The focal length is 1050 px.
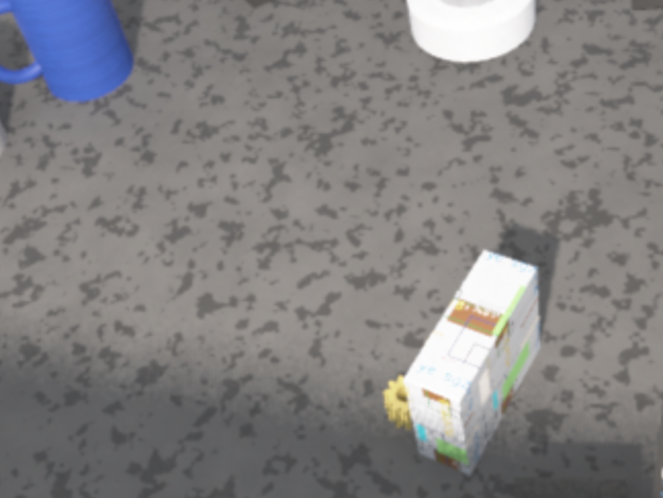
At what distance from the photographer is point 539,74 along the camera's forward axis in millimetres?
715

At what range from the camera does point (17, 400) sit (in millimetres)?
612

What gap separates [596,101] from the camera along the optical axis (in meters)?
0.69

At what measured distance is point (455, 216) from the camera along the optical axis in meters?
0.65

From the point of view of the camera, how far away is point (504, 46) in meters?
0.72
